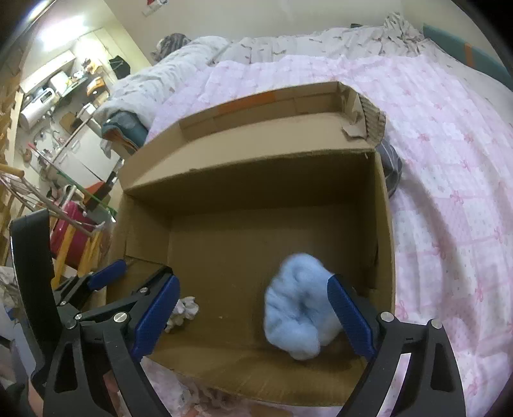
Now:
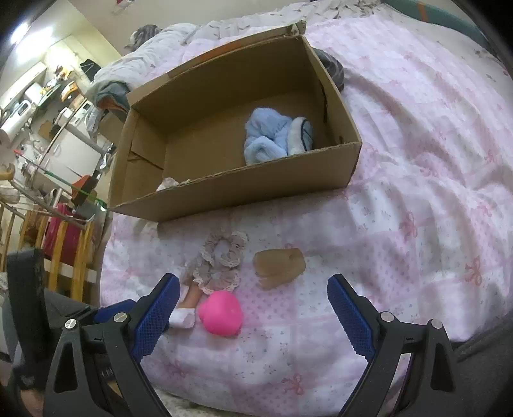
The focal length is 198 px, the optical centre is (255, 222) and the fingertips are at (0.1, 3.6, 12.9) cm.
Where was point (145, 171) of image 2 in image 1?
[142, 275]
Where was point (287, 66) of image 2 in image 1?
[336, 183]
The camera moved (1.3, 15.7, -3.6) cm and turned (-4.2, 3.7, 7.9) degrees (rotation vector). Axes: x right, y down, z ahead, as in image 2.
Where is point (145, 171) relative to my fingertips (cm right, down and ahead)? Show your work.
In image 1: (142, 275)
Lens distortion: too large to triangulate
Estimated depth ≈ 26.8 cm
Right of the camera ≈ -17.2 cm
Down from the camera ≈ -8.0 cm
Offset = (right, down, depth) - fingertips = (-17.2, -8.0, 26.8) - (0.1, 3.6, 12.9) = (-17.3, -11.6, 13.9) cm
Between the fingers? no
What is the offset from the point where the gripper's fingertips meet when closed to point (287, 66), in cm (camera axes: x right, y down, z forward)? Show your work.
In image 1: (336, 183)
Lens distortion: too large to triangulate
Estimated depth ≈ 20.7 cm
Right of the camera ≈ 4.4 cm
Down from the camera ≈ -21.5 cm
Offset = (right, down, depth) - fingertips = (4.4, -21.5, 20.7) - (0.1, 3.6, 12.9) = (4.3, -25.1, 7.8) cm
Between the fingers? no
